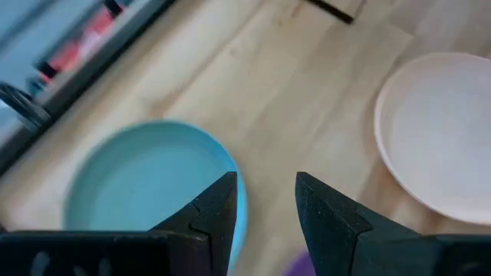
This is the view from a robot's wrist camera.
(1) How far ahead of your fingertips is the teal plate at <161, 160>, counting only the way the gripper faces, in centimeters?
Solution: Looks like 15.6 centimeters.
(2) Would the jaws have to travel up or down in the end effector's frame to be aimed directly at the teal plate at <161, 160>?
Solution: Move down.
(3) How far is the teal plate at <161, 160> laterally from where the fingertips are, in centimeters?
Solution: My estimate is 10.6 centimeters to the left.
